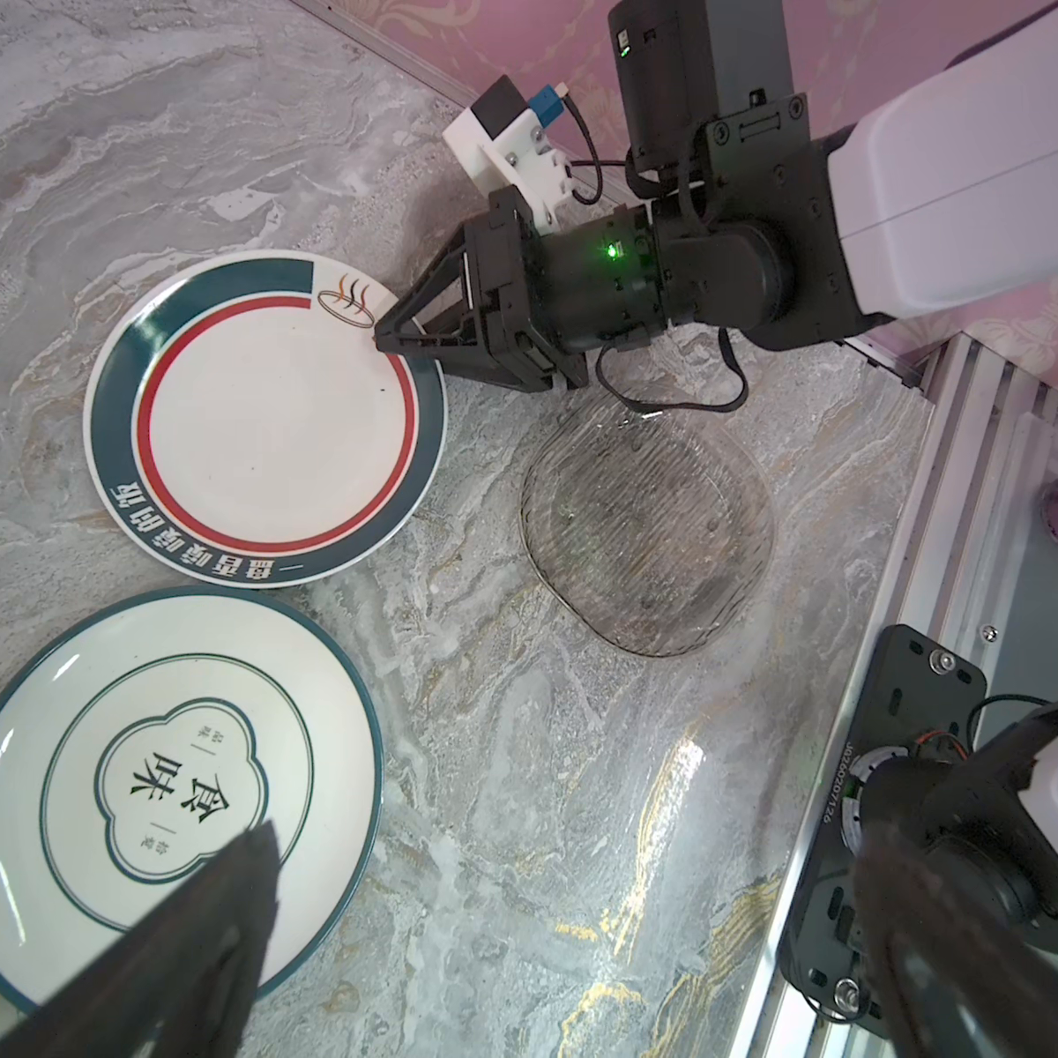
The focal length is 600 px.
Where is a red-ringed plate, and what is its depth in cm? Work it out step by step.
Position in the image: (266, 430)
Opposite edges: (176, 278), (349, 565)
Size in the image = √((349 − 176)² + (565 − 278)²) = 335 px
Real size ≈ 18.0 cm
Depth = focal length × real size ÷ size in the image = 600 × 18.0 ÷ 335 = 32.2 cm
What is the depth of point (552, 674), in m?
0.33
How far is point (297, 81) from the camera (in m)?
0.39
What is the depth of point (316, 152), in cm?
38.1
